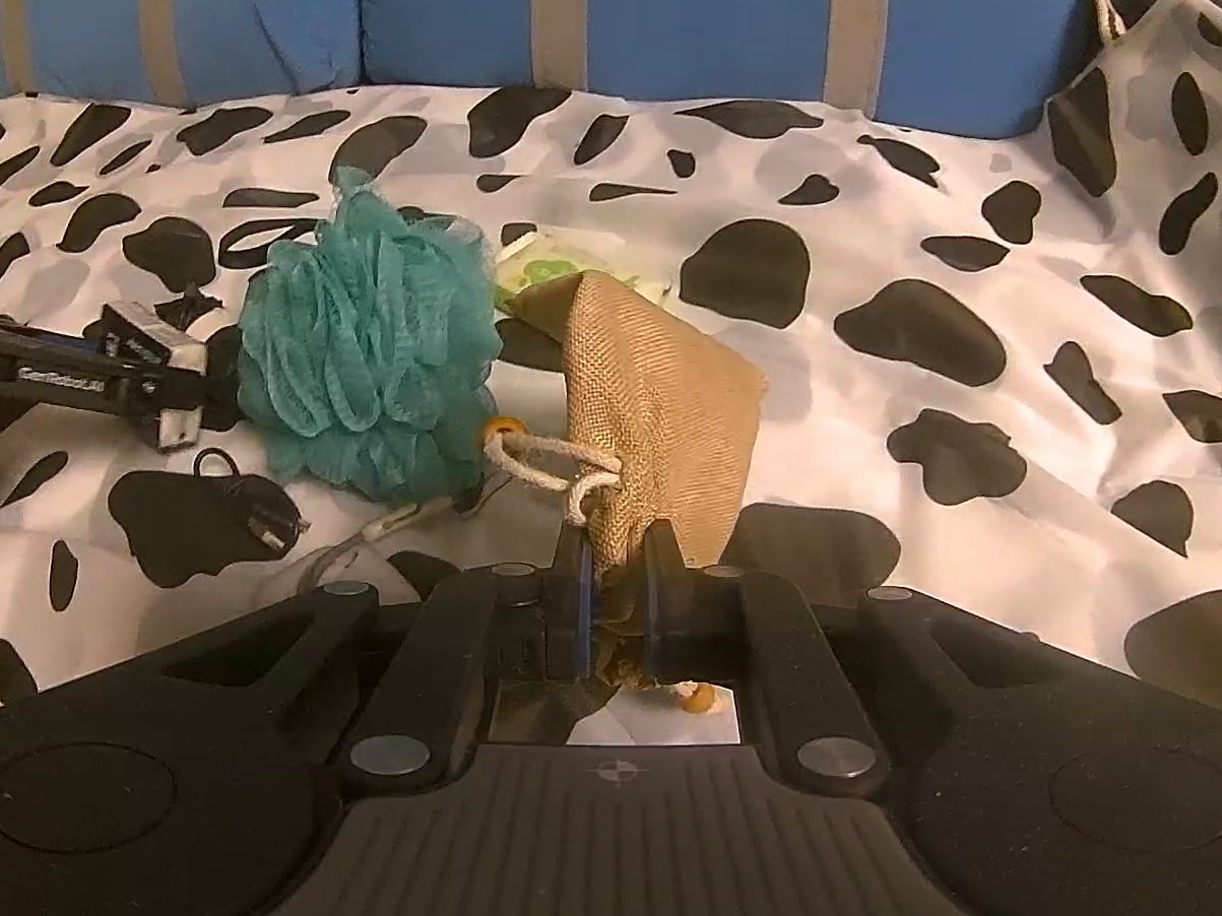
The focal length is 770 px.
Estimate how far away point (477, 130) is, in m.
0.554
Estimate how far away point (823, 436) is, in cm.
32.1
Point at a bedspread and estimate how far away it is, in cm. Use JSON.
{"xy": [1103, 381], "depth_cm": 33.8}
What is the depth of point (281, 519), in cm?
29.6
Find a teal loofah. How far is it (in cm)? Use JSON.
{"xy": [370, 340], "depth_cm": 25.6}
